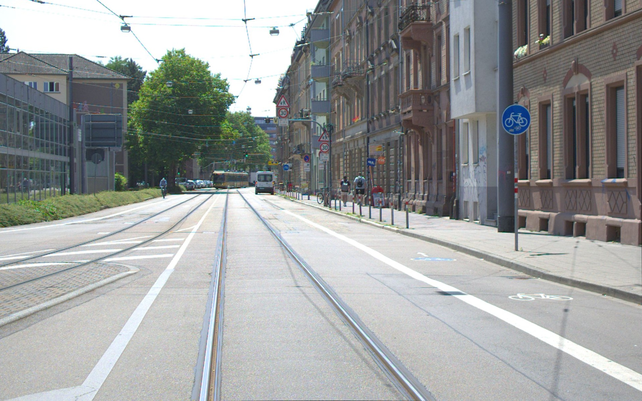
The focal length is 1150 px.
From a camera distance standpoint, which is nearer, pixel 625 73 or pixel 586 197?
pixel 625 73

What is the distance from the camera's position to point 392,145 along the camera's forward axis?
5849cm

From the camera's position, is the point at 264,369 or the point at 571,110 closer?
the point at 264,369

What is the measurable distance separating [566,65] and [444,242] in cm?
519

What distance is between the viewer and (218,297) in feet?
48.7

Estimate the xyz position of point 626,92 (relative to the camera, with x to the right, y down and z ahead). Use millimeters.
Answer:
(6466, -2167, 24070)

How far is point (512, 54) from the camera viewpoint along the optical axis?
29676 mm

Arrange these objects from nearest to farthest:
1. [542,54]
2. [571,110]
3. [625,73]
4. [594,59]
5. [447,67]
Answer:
1. [625,73]
2. [594,59]
3. [571,110]
4. [542,54]
5. [447,67]

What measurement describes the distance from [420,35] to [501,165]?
13.2 meters

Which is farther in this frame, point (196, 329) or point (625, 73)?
point (625, 73)

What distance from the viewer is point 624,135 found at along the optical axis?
2411cm

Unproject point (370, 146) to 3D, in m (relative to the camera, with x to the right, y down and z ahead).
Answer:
(3.19, -3.05, 70.94)

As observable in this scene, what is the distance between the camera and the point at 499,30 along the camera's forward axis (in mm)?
34189

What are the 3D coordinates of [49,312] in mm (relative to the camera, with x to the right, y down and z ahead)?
(-3001, 1293, 12784)

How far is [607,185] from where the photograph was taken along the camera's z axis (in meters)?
24.8

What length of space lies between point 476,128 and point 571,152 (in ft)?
38.5

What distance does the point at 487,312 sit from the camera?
42.4 feet

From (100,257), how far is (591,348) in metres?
13.3

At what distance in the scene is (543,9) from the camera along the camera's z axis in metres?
29.9

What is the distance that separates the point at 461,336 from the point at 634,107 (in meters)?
13.6

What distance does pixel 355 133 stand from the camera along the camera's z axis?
78.6m

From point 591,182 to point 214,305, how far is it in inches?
559

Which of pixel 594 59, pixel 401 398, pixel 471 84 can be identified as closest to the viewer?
pixel 401 398
